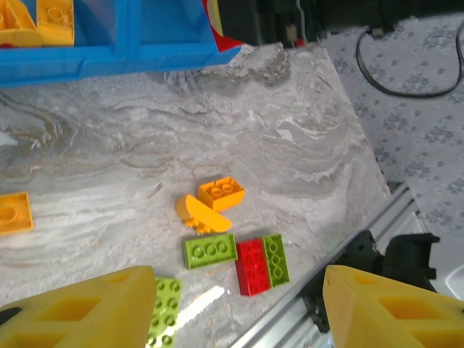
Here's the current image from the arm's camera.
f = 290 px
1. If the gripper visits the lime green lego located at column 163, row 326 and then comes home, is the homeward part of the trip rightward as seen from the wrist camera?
Yes.
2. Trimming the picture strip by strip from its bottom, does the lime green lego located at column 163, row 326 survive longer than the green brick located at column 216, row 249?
No.
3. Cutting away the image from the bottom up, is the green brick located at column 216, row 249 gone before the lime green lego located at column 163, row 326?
No.
